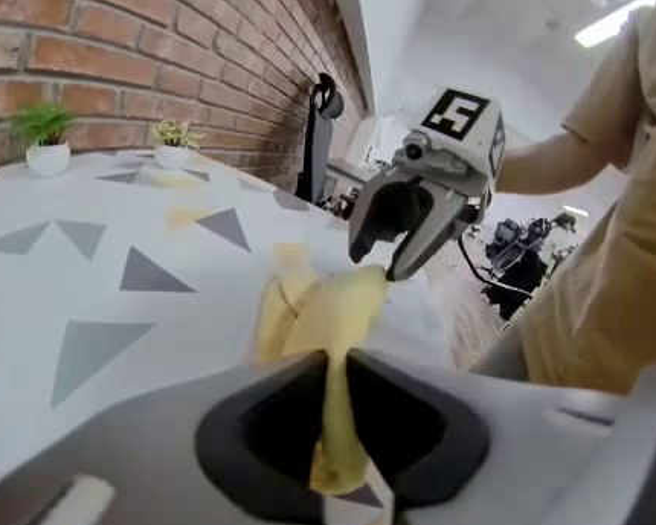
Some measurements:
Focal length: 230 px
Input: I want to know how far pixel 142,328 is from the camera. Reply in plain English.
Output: Around 4.8 in.
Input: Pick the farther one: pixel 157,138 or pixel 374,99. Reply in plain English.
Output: I'd go with pixel 374,99.
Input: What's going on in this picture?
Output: Two grippers are holding a soft-looking yellow item over a white surface with a triangle pattern, beside a brick wall and a person in a tan top.
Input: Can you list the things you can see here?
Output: I can see two grippers, a yellow item, two small potted plants, a patterned white surface, a brick wall, a person in tan and some blurry clutter in the background.
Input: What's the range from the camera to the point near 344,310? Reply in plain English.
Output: I'd estimate 5.3 in.
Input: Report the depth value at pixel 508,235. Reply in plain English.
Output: It's about 116.2 in away.
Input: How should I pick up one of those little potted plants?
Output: Gently, by the pot, keeping it upright.
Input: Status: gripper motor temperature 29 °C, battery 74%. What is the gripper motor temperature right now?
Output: The gripper motor temperature is 29 °C.
